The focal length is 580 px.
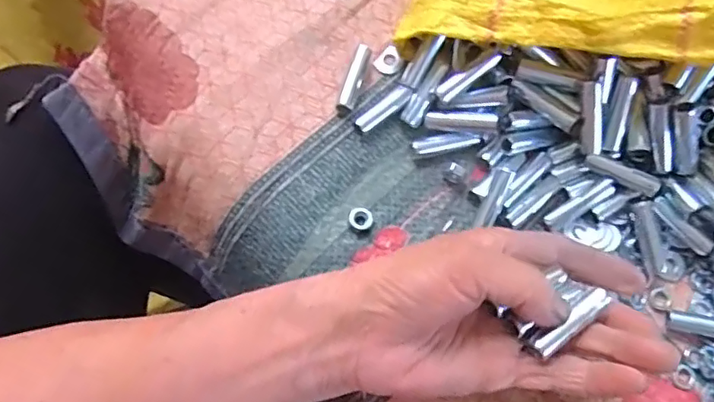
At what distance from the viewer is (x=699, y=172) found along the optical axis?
0.334 m

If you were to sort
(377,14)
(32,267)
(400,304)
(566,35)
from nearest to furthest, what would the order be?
(400,304) → (566,35) → (32,267) → (377,14)

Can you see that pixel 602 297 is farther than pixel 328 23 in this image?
No

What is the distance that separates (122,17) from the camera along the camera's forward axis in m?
0.358

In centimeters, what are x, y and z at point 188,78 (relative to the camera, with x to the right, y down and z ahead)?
(-10.0, -7.2, 34.2)

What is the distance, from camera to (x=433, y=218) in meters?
0.339

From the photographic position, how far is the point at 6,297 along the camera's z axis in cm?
32.5

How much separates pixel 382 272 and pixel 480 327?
0.060 meters

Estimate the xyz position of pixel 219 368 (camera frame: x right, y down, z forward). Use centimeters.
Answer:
(-6.2, 7.6, 25.7)

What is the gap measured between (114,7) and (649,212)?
1.133ft

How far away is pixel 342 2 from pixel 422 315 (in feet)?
0.689

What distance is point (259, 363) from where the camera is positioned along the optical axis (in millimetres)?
258

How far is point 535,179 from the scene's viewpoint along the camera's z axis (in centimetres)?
34.8

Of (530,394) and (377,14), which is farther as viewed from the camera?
(377,14)

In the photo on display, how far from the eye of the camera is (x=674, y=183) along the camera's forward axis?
341 mm

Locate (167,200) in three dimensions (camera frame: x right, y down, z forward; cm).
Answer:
(-11.8, 0.0, 35.6)

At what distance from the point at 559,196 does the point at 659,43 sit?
3.97 inches

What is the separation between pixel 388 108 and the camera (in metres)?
0.347

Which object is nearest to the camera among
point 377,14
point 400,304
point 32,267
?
point 400,304

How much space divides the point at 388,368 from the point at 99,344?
0.131 m

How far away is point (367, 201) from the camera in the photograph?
1.102ft

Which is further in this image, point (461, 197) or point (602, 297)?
point (461, 197)

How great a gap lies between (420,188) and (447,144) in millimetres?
31
